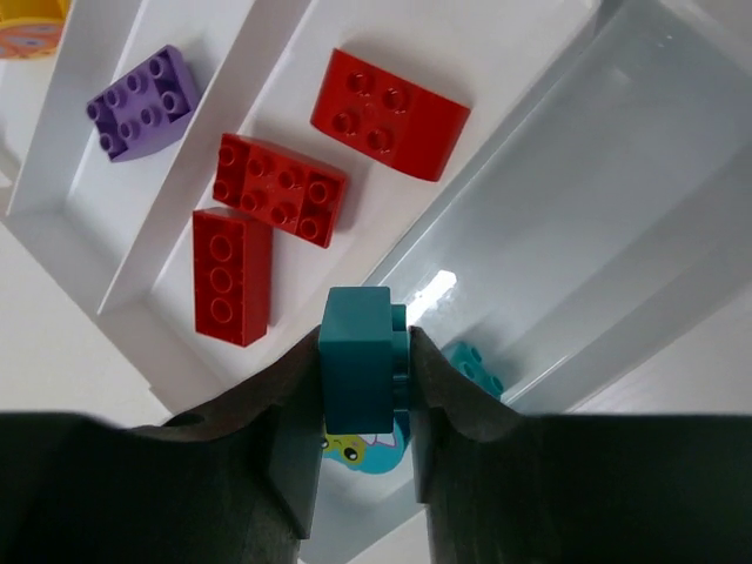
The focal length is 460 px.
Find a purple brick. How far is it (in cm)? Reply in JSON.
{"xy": [142, 100], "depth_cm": 21.6}
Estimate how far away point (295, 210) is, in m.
0.201
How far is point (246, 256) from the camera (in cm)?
21.5
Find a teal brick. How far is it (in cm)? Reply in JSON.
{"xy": [358, 353], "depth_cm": 12.0}
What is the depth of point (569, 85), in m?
0.168
